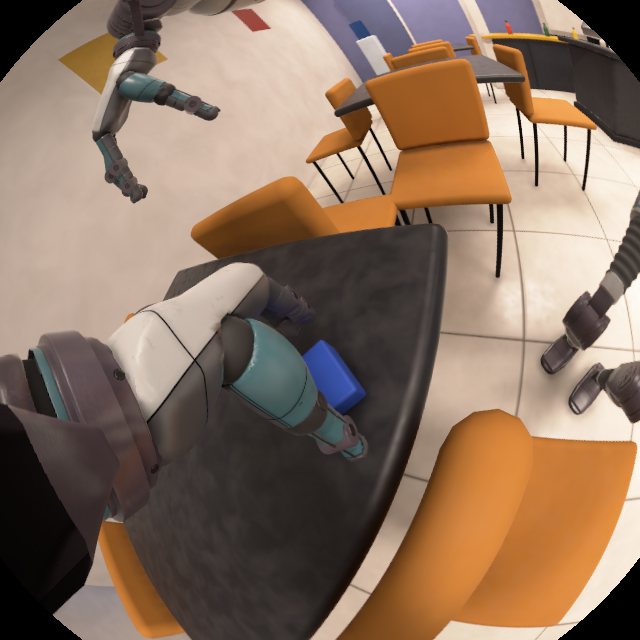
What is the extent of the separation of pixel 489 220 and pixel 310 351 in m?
1.32

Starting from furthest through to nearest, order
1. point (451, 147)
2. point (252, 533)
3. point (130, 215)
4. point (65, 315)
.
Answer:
point (130, 215)
point (65, 315)
point (451, 147)
point (252, 533)

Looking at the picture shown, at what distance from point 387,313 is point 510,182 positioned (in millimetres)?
1593

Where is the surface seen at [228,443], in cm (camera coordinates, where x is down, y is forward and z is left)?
(16.9, 28.3, 12.5)

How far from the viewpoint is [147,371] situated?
0.06 m

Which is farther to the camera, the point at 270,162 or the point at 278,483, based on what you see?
the point at 270,162

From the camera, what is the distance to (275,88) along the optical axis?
1.65 metres

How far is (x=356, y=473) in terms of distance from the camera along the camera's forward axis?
0.19 metres

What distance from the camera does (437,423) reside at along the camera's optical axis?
2.556 ft

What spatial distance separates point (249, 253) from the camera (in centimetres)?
48.7

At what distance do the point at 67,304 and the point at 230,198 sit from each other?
1.33 meters

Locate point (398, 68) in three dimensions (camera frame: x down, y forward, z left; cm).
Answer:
(-179.1, 96.2, -55.9)

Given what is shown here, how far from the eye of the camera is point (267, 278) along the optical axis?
0.541 ft

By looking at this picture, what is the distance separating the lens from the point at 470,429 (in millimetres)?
96

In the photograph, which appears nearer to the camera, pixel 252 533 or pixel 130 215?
pixel 252 533

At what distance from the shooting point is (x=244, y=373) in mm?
92

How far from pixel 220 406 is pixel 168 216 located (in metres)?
1.44

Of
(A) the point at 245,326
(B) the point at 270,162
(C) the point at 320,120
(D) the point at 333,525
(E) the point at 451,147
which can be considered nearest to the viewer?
(A) the point at 245,326

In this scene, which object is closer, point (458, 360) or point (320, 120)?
point (458, 360)

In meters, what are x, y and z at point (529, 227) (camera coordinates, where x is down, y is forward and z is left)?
(-0.478, 0.841, -1.084)

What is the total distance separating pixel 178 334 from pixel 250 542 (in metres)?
0.29

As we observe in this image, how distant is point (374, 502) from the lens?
16.6 cm

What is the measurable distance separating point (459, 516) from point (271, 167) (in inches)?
91.54
